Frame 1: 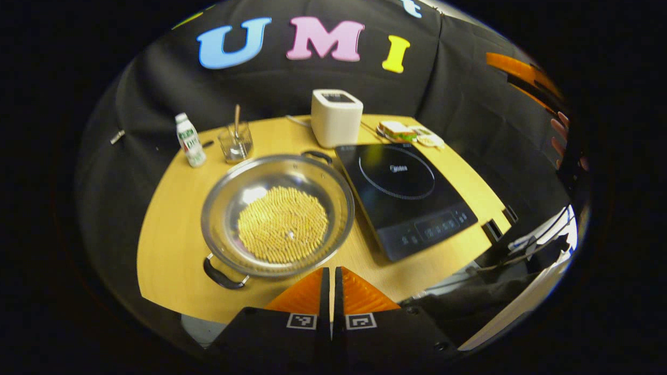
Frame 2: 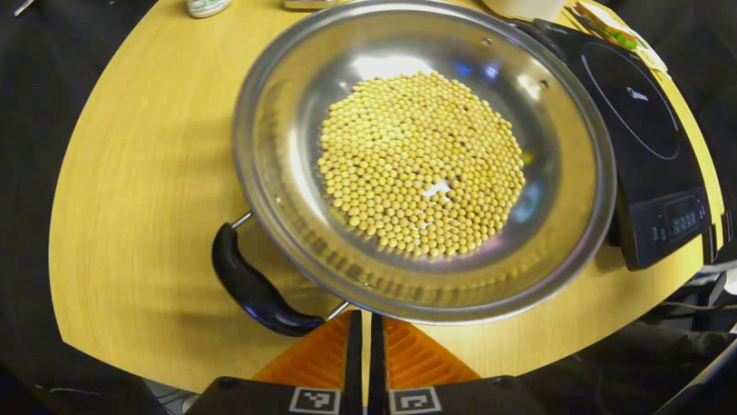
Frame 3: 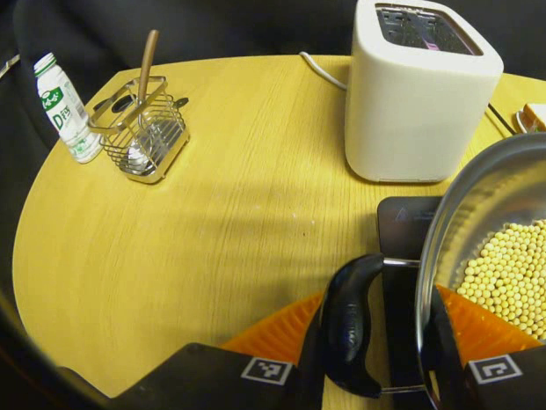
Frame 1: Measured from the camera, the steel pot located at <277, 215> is 321 millimeters away.
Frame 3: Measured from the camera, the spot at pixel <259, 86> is 429 millimeters away.
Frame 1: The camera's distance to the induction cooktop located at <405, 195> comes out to 331 millimeters.
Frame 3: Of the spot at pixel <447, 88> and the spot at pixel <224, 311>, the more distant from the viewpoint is the spot at pixel <224, 311>.
